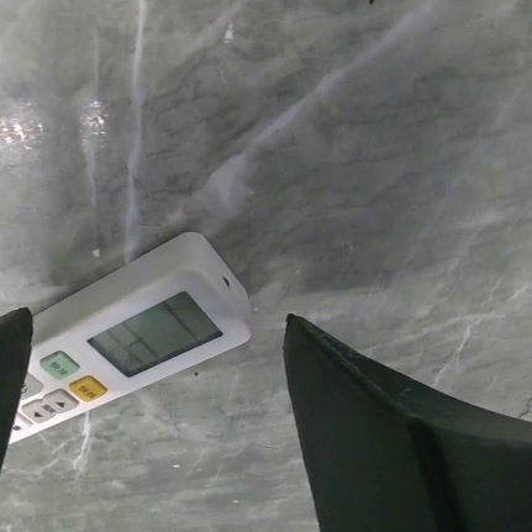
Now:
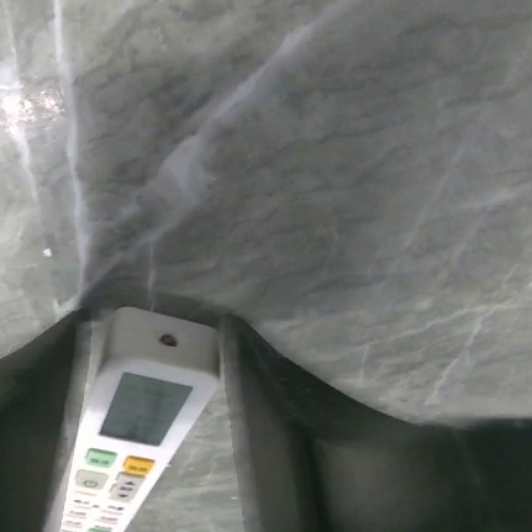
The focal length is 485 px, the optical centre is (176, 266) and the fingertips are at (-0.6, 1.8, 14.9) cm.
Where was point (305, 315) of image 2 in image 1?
[319, 318]
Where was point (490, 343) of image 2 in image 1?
[477, 350]
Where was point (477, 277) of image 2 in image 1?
[468, 288]
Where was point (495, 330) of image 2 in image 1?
[482, 338]
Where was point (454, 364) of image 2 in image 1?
[446, 369]
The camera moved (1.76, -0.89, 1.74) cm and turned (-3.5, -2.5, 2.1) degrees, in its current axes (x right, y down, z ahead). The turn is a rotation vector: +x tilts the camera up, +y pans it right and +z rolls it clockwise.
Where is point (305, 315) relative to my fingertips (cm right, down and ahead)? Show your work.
Same point in image 1: (319, 318)
Lens distortion: small
Corrected for the turn = (319, 318) rotated by (3.5, 2.5, -2.1) degrees = (343, 283)
Disparity in x = 343 − 305 = 38 px
Pixels from centre = 343 − 176 = 167 px
Depth = (focal length × move right − pixels from centre × move ahead) ÷ disparity = (485 × 1.76 − 167 × 1.74) ÷ 38 = (853.6 − 290.58) ÷ 38 = 563.02 ÷ 38 = 14.8 cm
Right of the camera = (x − centre x) × depth ÷ focal length = (305 − 176) × 14.8 ÷ 485 = 3.9 cm
Down from the camera = (y − centre y) × depth ÷ focal length = (315 − 266) × 14.8 ÷ 485 = 1.5 cm
Offset = (right, down, depth) − fingertips = (3.9, 1.5, 14.8) − (-0.6, 1.8, 14.9) = (4.5, -0.3, -0.1) cm
If I closed now, would that point be between the fingertips? maybe
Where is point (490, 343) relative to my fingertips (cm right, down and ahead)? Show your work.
Same point in image 1: (477, 350)
Lens distortion: small
Corrected for the turn = (477, 350) rotated by (3.5, 2.5, -2.1) degrees = (507, 310)
Disparity in y = 310 − 343 = -33 px
Pixels from centre = 310 − 266 = 44 px
Depth = (focal length × move down − pixels from centre × move ahead) ÷ disparity = (485 × (-0.89) − 44 × 1.74) ÷ (-33) = (-431.65 − 76.56) ÷ (-33) = -508.21 ÷ (-33) = 15.4 cm
Right of the camera = (x − centre x) × depth ÷ focal length = (490 − 176) × 15.4 ÷ 485 = 10.0 cm
Down from the camera = (y − centre y) × depth ÷ focal length = (343 − 266) × 15.4 ÷ 485 = 2.4 cm
Offset = (right, down, depth) − fingertips = (10.0, 2.4, 15.4) − (-0.6, 1.8, 14.9) = (10.6, 0.6, 0.5) cm
If I closed now, would that point be between the fingertips? no
